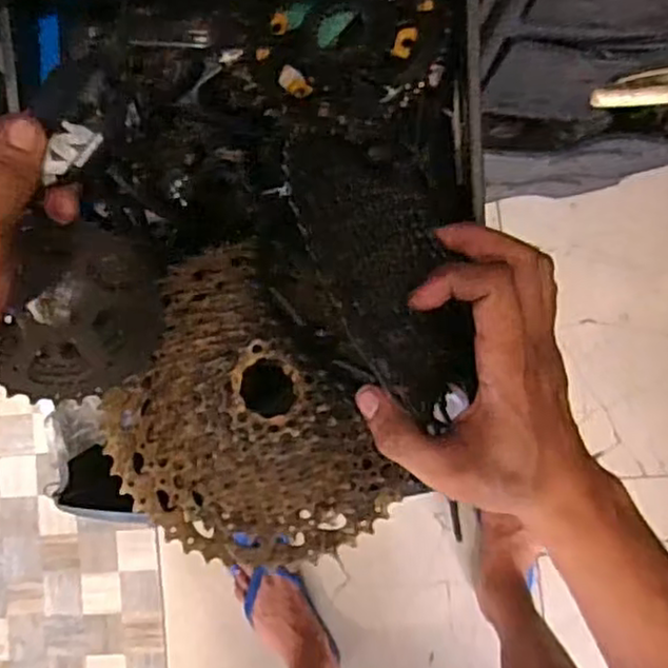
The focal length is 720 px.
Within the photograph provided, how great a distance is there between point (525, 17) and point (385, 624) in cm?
98.6

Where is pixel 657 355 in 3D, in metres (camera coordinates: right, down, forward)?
(0.509, 0.030, 1.204)

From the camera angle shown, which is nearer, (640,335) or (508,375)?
(508,375)

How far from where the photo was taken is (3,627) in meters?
1.211

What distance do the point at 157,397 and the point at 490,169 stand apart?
2.079 ft

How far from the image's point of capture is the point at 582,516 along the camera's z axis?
37.9cm

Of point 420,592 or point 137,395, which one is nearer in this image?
point 137,395

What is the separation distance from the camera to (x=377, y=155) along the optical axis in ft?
1.619

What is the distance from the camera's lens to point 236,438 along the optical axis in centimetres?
40.8

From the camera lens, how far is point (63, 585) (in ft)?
3.991

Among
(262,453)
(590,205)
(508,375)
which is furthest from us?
(590,205)

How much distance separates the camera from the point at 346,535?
43.9 cm

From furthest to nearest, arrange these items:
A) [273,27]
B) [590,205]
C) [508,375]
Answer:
[590,205] → [273,27] → [508,375]

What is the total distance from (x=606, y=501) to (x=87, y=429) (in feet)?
0.971

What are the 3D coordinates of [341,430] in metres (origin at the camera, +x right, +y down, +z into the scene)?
(0.004, 0.055, 0.427)

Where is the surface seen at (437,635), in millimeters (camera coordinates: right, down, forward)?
(158, 470, 1208)

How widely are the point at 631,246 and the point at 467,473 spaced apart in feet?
3.111

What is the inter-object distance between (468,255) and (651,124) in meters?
0.607

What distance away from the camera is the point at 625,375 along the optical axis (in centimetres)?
122.2

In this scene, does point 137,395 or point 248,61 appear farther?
point 248,61

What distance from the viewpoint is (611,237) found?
1190mm

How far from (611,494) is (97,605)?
104.5 cm

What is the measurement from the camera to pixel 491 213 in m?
1.220
